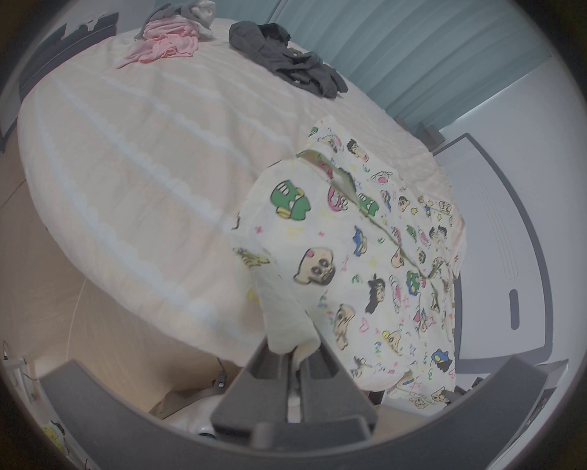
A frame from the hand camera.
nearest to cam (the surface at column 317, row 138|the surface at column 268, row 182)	the surface at column 268, row 182
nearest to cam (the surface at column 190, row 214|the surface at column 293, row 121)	the surface at column 190, row 214
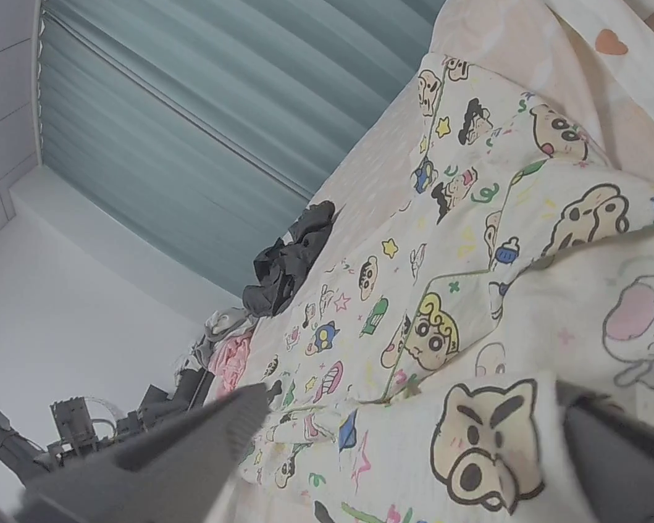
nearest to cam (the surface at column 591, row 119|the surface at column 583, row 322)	the surface at column 583, row 322
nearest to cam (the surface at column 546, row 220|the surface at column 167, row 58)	the surface at column 546, row 220
